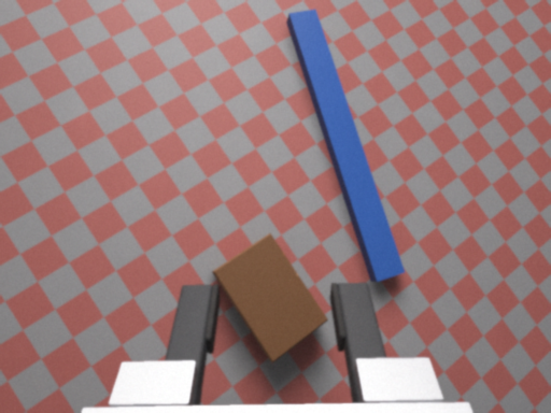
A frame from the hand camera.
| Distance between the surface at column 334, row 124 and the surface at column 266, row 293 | 4.2 inches |
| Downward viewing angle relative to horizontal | 75° |
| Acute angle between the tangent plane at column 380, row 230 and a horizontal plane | 0° |
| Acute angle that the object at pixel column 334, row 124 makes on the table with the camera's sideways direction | 73° |
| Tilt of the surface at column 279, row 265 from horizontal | 0° |
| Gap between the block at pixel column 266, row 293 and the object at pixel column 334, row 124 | 1.5 inches |
